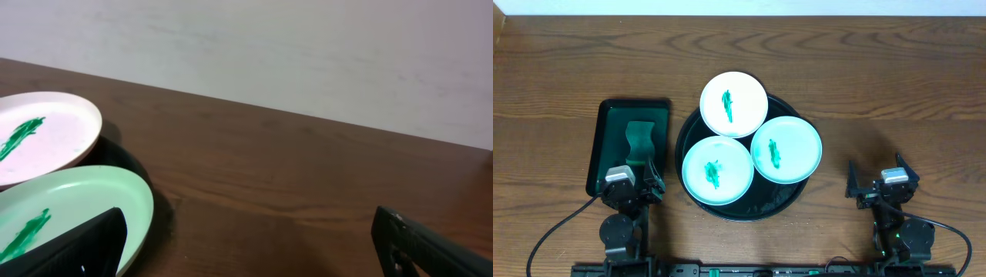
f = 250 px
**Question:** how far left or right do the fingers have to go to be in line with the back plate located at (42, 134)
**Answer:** left by 28.7 cm

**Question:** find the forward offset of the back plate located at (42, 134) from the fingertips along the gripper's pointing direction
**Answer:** 24.6 cm

